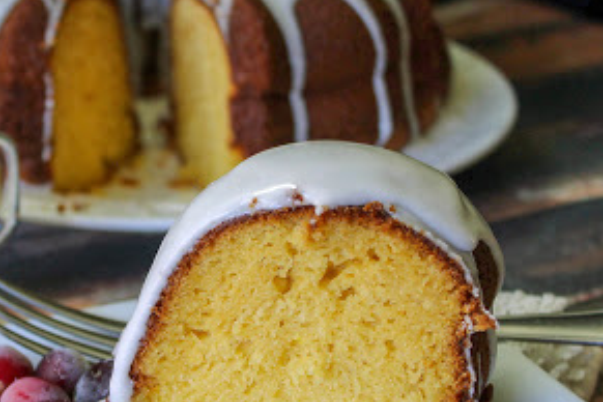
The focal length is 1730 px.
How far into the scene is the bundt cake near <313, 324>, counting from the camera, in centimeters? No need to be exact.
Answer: 41
